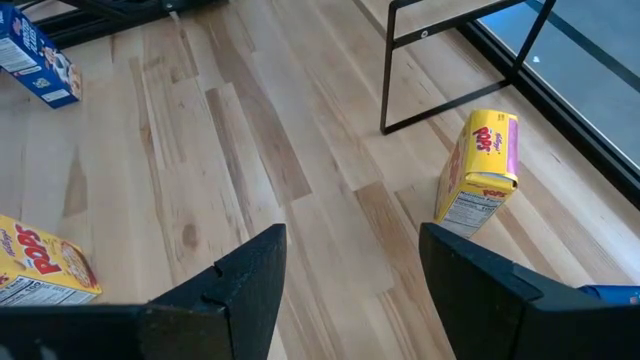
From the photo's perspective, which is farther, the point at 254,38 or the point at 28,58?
the point at 254,38

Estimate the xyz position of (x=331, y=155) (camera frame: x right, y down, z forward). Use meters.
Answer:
(0.007, -0.033, 0.423)

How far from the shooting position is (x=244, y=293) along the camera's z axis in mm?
68

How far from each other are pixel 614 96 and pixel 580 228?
160.6 centimetres

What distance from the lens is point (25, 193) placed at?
16.94 inches

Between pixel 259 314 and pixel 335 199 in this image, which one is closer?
pixel 259 314

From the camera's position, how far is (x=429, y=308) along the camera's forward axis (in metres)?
0.326

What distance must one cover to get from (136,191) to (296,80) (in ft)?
0.890

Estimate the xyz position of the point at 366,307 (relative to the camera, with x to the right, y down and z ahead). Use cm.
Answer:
(4.1, 13.0, 33.1)

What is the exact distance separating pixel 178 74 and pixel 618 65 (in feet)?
6.601

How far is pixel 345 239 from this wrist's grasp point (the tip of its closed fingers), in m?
0.263

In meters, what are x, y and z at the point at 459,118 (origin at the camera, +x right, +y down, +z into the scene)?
(0.179, -0.083, 0.435)

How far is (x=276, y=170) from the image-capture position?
0.418m

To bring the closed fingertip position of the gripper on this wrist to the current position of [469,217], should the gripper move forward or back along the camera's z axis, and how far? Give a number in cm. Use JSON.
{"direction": "forward", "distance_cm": 20.2}

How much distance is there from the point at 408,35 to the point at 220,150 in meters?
0.277

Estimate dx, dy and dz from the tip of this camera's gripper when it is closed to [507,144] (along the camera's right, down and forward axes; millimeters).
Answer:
(137, -48, 153)

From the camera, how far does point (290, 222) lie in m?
0.382

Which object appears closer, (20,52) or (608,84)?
(20,52)

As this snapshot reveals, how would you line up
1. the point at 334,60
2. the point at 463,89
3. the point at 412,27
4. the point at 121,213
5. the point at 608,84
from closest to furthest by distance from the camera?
the point at 412,27, the point at 121,213, the point at 463,89, the point at 334,60, the point at 608,84

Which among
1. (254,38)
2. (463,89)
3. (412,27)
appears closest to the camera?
(412,27)

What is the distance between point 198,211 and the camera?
399mm

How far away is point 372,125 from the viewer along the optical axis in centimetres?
44.1

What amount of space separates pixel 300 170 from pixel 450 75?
0.866 feet

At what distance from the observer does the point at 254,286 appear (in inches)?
2.91

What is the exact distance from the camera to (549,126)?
41.8 cm

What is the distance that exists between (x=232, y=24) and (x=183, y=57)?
0.106 meters

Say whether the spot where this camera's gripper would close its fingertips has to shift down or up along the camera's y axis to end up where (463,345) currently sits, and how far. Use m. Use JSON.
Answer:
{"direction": "down", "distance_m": 0.022}
